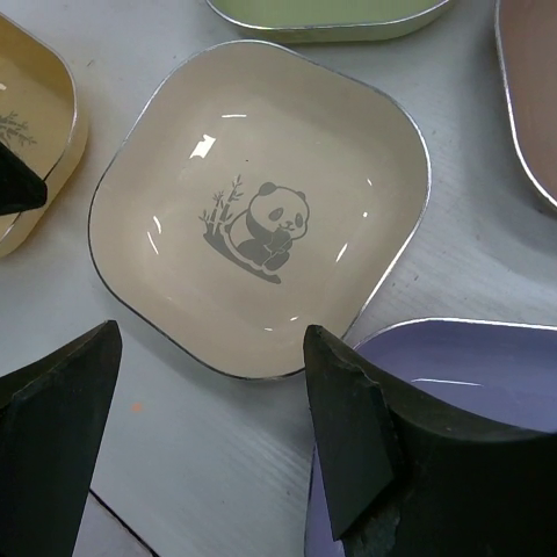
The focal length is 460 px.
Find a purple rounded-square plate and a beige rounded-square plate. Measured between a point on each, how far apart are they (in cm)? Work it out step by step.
Purple rounded-square plate: at (525, 376), depth ≈ 19.4 cm
Beige rounded-square plate: at (261, 196), depth ≈ 24.2 cm
Offset in the image plane ≈ 14.0 cm
Depth offset = 24.2 - 19.4 = 4.8 cm
Total distance = √(offset in the image plane² + depth offset²) = √(14.0² + 4.8²) = 14.8 cm
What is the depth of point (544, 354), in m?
0.18
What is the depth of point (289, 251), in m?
0.23
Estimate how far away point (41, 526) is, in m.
0.09
